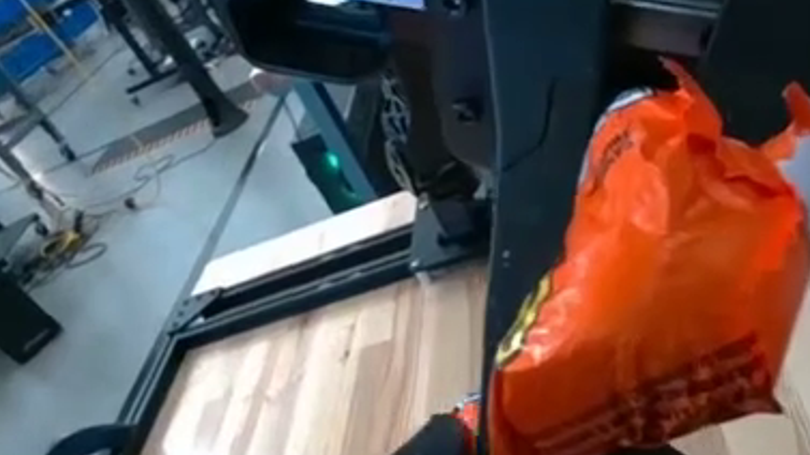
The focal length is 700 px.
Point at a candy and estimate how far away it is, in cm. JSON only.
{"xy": [656, 305], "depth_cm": 6.6}
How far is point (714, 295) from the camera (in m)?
0.07
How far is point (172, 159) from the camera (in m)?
4.51
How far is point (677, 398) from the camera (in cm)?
6.9
